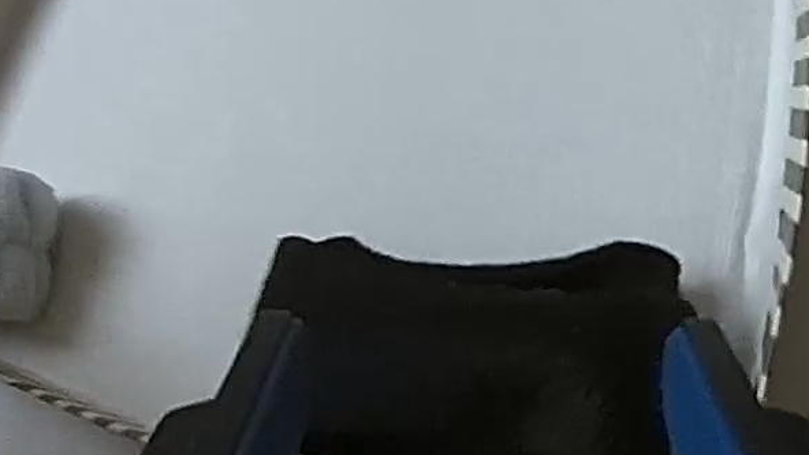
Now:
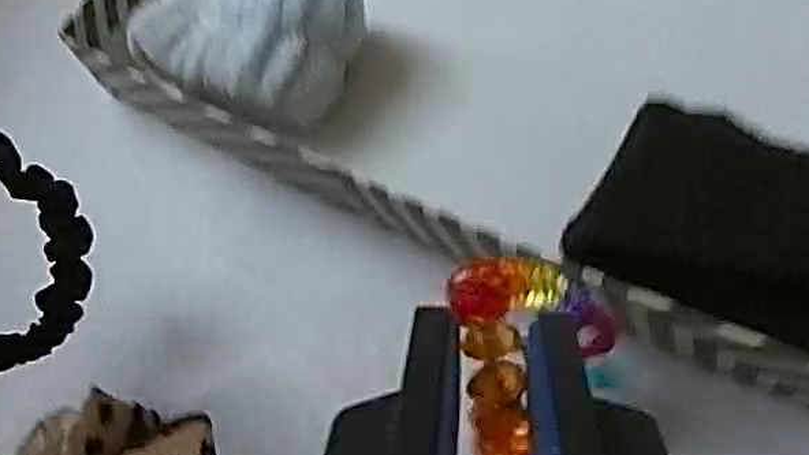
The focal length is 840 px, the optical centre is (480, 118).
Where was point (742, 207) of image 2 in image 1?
[370, 351]
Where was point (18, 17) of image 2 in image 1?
out of view
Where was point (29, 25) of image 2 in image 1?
out of view
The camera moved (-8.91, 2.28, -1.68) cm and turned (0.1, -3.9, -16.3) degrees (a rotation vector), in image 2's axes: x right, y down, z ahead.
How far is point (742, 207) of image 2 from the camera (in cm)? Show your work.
Same point in image 1: (370, 351)
Lens distortion: too large to triangulate
Depth by eye ≈ 19.6 cm
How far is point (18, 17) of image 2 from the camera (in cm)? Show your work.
Same point in image 1: out of view, so can't triangulate
Depth by eye ≈ 36.3 cm
